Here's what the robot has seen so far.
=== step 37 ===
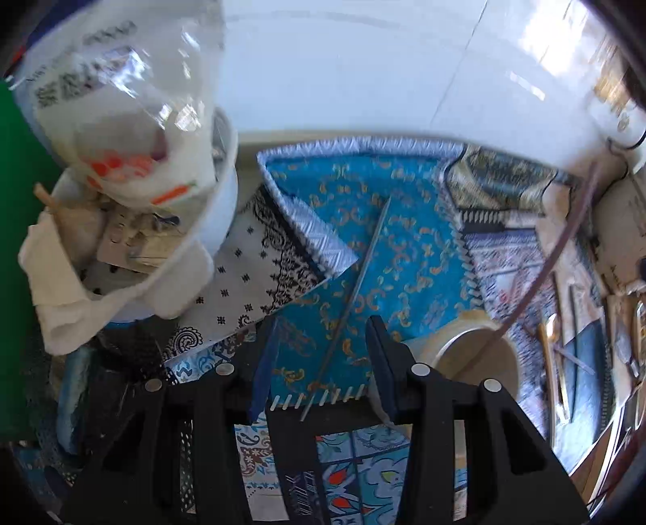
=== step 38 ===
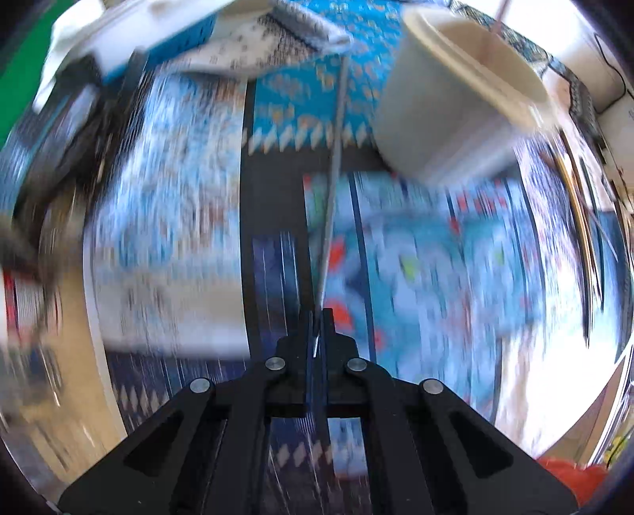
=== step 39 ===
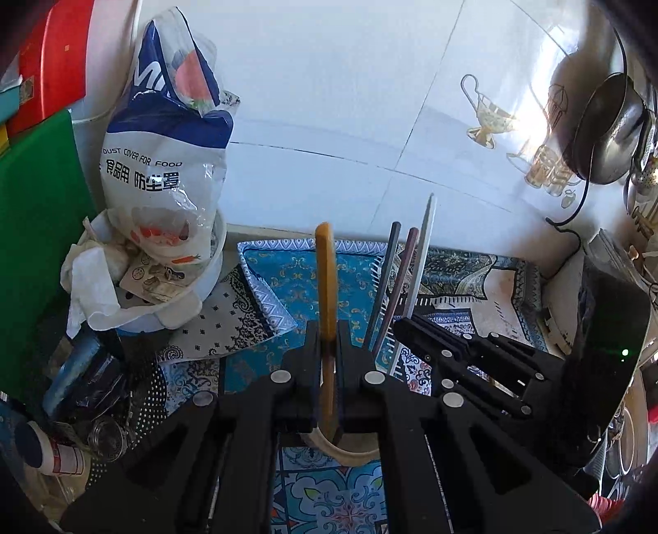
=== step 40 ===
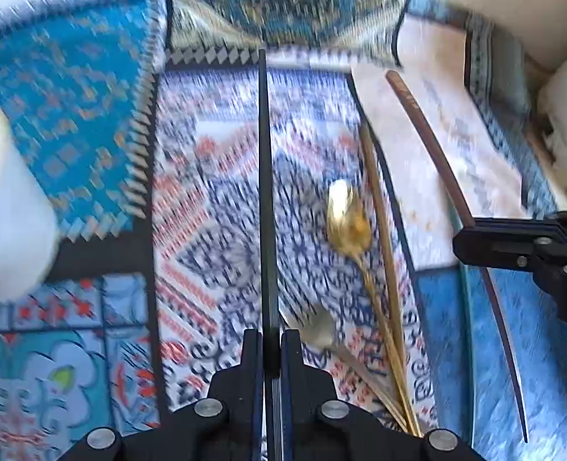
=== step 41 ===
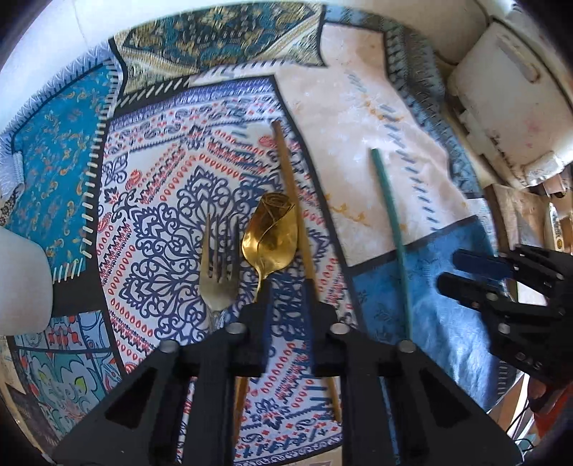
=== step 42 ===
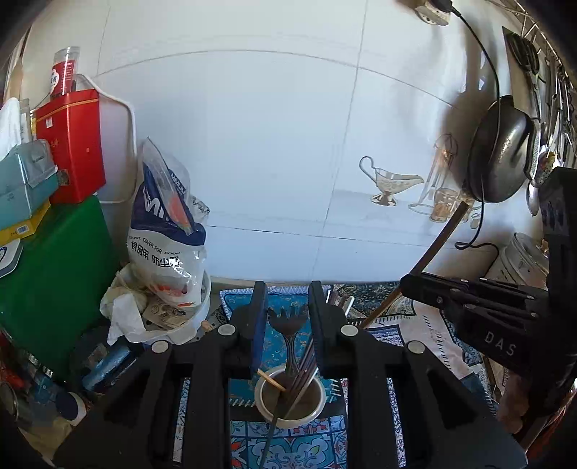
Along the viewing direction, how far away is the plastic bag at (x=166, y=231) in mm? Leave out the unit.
247

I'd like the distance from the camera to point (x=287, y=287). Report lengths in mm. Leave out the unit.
441

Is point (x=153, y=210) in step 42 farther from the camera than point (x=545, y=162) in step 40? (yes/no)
No.

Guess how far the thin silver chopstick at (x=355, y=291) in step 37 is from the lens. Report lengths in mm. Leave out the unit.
220

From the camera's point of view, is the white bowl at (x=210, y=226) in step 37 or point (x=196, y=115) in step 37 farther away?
white bowl at (x=210, y=226) in step 37

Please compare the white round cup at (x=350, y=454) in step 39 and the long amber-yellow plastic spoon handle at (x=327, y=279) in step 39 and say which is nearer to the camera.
long amber-yellow plastic spoon handle

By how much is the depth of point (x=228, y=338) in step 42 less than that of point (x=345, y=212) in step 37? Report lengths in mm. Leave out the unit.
173

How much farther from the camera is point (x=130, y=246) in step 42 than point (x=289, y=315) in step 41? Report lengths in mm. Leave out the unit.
147

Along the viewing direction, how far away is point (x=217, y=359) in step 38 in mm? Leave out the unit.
118

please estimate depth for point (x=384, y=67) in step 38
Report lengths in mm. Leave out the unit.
163

